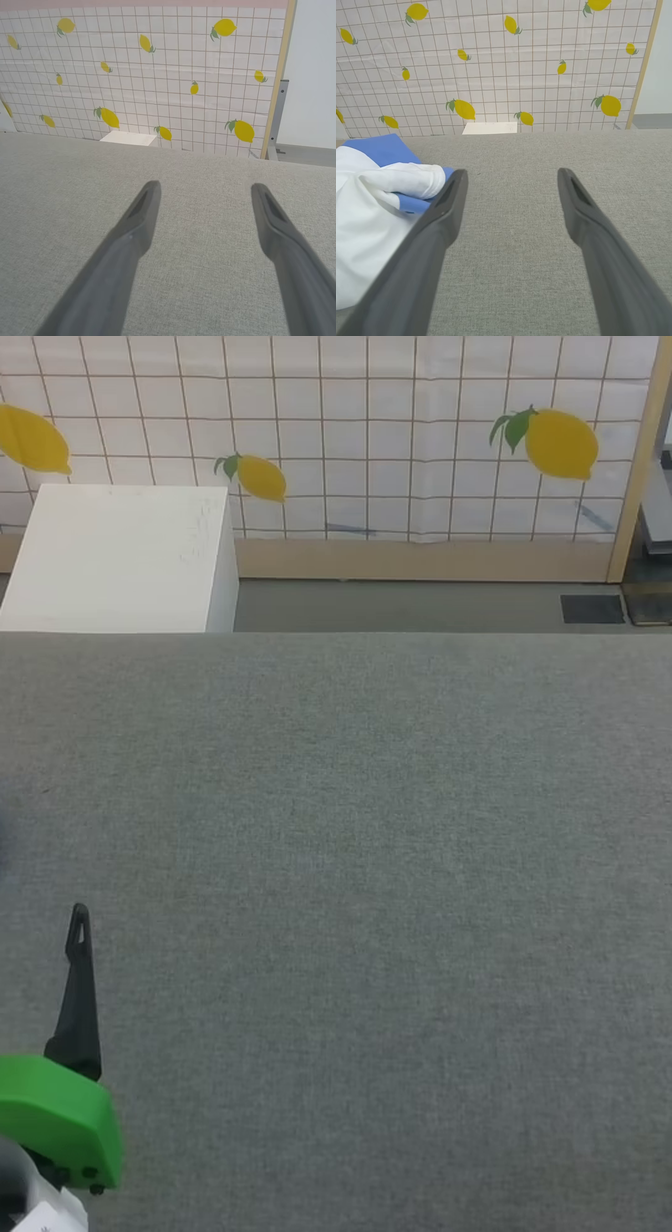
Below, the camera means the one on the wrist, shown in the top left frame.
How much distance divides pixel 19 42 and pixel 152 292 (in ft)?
3.79

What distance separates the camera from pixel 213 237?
266 millimetres

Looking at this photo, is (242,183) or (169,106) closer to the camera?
(242,183)

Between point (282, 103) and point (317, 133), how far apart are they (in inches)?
8.62

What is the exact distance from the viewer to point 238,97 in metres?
0.82

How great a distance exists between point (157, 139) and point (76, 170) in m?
0.65

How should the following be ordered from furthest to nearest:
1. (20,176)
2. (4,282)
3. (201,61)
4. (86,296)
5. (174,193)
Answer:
(201,61), (20,176), (174,193), (4,282), (86,296)

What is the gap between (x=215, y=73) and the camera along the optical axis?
80.5 centimetres

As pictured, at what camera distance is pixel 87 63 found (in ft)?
3.11

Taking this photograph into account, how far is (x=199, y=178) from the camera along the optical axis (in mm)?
372

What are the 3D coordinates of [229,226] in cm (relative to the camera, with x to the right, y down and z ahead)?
(7.6, 7.2, 27.8)

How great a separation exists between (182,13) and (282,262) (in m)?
0.86

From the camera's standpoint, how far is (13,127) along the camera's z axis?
128.0 centimetres

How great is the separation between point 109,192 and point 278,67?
696mm

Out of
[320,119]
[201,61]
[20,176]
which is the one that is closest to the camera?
[20,176]

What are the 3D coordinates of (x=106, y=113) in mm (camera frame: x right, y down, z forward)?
(-264, -237, 1052)

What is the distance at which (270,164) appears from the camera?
401 millimetres

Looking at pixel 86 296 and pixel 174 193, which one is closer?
pixel 86 296

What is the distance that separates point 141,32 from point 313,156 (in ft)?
2.99

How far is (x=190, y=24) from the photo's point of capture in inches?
29.61

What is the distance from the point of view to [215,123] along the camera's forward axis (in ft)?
2.98

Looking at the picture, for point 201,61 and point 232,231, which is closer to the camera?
point 232,231

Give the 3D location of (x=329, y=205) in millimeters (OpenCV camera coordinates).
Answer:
(228, 54, 298)
